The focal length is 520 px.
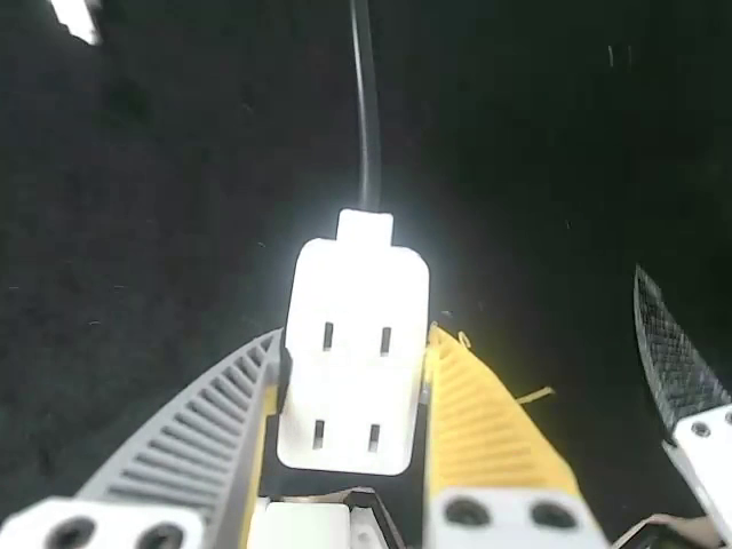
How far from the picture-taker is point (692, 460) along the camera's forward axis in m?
0.16

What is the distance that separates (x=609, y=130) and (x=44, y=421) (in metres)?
0.30

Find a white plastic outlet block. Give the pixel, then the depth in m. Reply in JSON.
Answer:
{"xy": [352, 376], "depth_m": 0.121}

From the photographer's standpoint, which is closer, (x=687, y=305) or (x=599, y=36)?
(x=599, y=36)

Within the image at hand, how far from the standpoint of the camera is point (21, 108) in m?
0.22

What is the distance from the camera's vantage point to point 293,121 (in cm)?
22.8

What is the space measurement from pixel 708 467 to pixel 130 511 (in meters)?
0.17

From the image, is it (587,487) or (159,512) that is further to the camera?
(587,487)

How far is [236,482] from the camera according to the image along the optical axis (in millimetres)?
83

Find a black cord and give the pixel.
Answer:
[364, 116]

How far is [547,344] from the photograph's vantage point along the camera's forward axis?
0.26 metres

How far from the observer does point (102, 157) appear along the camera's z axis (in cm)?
22.9

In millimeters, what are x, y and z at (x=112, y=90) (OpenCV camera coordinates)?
(-102, -75, 223)

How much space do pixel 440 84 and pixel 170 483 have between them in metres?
0.20

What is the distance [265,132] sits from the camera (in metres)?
0.23

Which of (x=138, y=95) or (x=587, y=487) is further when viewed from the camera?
(x=587, y=487)

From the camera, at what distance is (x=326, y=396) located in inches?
4.79

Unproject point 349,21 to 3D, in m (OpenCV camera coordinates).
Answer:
(-0.001, -0.103, 0.219)

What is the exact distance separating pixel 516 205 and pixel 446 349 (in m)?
0.14
